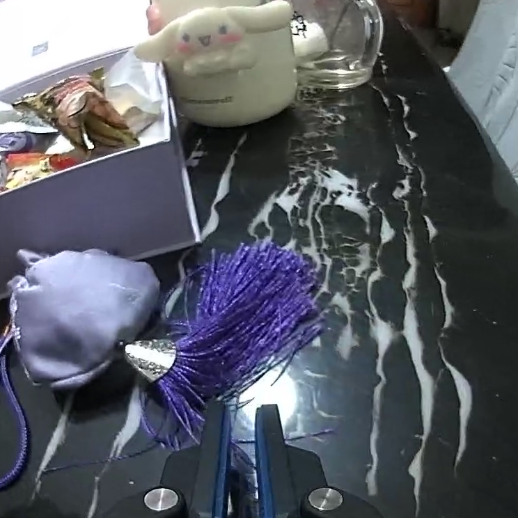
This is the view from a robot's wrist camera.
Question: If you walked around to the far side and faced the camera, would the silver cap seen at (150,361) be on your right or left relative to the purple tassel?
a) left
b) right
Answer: b

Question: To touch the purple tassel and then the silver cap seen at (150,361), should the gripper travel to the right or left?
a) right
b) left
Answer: b

